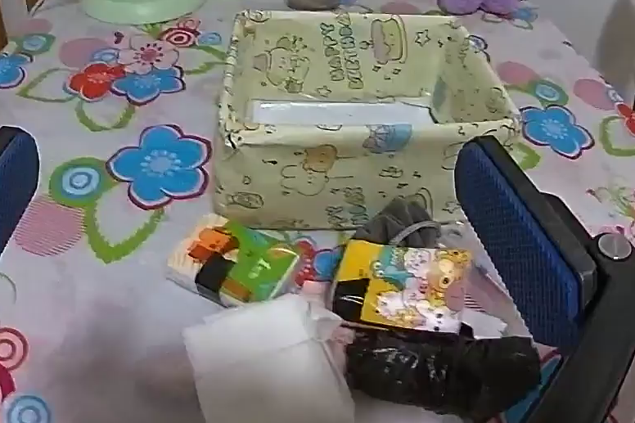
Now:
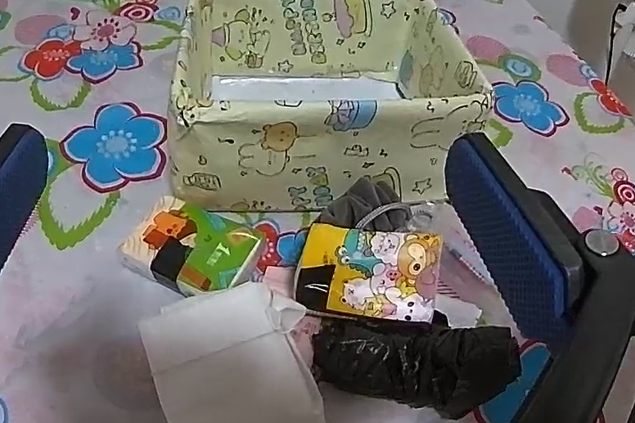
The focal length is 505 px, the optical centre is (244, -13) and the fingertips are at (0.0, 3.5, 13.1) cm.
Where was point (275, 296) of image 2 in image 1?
[312, 307]
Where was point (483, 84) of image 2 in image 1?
[511, 109]
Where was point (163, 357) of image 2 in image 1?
[205, 364]
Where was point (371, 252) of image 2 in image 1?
[403, 266]
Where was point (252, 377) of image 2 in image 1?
[288, 383]
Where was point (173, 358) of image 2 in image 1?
[215, 365]
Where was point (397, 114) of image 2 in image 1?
[430, 137]
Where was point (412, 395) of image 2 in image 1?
[438, 402]
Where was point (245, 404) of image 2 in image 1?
[280, 408]
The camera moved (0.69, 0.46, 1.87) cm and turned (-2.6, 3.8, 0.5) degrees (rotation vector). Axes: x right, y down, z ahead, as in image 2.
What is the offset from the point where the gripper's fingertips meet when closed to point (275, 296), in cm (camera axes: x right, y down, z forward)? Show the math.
In image 1: (312, 307)
Lens distortion: too large to triangulate
Depth by eye ≈ 21.6 cm
Right of the camera ≈ 1.5 cm
Down from the camera ≈ 15.3 cm
Offset = (right, down, depth) - fingertips = (1.5, 15.3, 21.6) - (0.0, 3.5, 13.1) = (1.5, 11.8, 8.5) cm
Is that point where the fingertips would close? no
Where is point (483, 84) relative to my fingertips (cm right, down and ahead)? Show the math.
In image 1: (511, 109)
Lens distortion: too large to triangulate
Depth by eye ≈ 28.5 cm
Right of the camera ≈ 14.9 cm
Down from the camera ≈ 6.0 cm
Offset = (right, down, depth) - fingertips = (14.9, 6.0, 28.5) - (0.0, 3.5, 13.1) = (14.9, 2.5, 15.4) cm
Is that point where the fingertips would close? no
